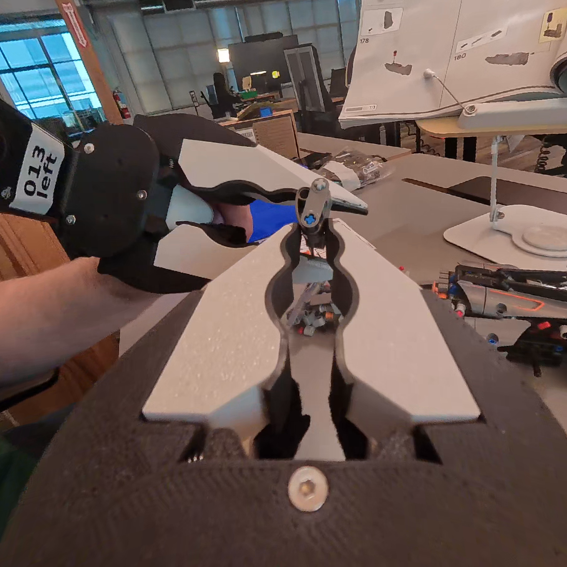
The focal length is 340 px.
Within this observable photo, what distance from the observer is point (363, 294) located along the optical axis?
0.092 metres

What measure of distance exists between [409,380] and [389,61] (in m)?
0.481

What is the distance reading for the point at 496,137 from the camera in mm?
347

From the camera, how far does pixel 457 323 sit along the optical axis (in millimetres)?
82

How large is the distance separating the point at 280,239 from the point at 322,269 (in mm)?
50

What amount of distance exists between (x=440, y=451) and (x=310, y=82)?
188.6 cm

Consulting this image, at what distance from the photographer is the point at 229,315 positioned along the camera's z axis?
3.44 inches

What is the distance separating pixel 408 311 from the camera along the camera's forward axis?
8.5cm

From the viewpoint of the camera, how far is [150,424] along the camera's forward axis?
6.6 cm

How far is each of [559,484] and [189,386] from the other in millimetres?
67

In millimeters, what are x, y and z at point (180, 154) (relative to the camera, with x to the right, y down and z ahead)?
(-53, -69, 177)

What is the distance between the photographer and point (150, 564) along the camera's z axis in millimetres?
47

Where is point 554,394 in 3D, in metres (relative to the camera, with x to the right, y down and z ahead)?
(0.206, 0.083, 0.244)

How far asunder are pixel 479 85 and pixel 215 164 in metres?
0.332

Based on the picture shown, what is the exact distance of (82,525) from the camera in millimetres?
51

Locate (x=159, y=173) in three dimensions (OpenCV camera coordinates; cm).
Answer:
(-6.4, -5.9, 17.8)

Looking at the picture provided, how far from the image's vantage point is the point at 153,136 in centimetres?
18.1
